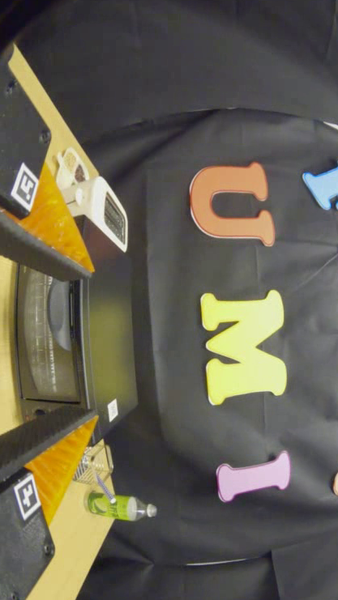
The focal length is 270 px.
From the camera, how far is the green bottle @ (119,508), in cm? 41.6 cm
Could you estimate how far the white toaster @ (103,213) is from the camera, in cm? 47.8 cm
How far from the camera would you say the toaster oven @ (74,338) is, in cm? 30.6 cm
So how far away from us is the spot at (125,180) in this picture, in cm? 82.2 cm
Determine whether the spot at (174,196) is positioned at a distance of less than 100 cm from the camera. Yes
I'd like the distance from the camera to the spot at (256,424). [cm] 74.5 cm
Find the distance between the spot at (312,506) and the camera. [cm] 64.1 cm
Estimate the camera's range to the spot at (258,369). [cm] 77.0 cm
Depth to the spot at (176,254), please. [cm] 78.8 cm
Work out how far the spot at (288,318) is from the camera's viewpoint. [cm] 78.1 cm
